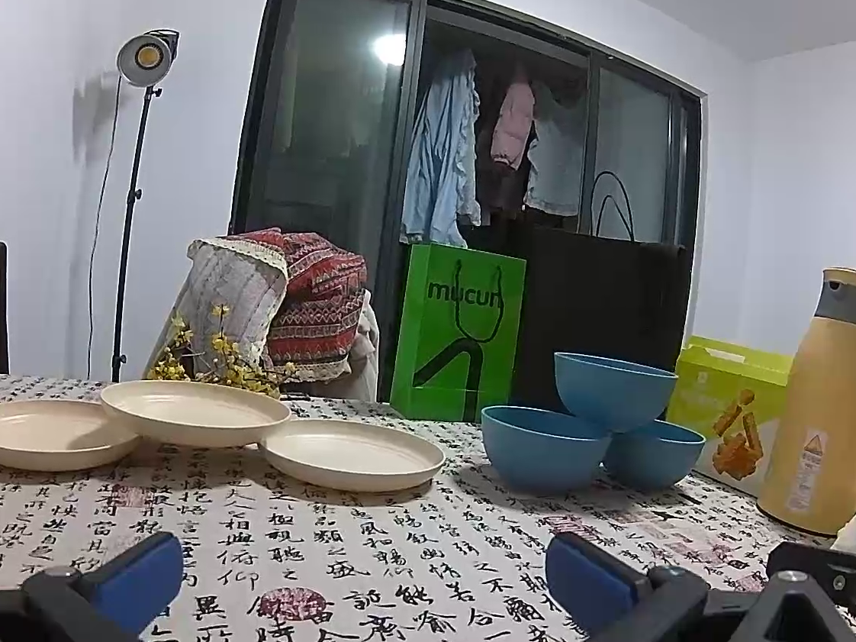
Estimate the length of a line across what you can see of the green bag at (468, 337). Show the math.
Real size ≈ 19.2 cm
Endpoints: (400, 328), (516, 344)
Size in pixels = √((516 − 400)² + (344 − 328)²) = 117 px
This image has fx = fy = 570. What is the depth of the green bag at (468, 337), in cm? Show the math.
Depth = focal length × real size / size in pixels = 570 × 19.2 / 117 = 93.5 cm
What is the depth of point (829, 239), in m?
2.15
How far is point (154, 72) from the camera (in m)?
1.62
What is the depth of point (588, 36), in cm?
233.0
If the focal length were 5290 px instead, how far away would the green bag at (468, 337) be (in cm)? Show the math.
Depth = focal length × real size / size in pixels = 5290 × 19.2 / 117 = 868.1 cm
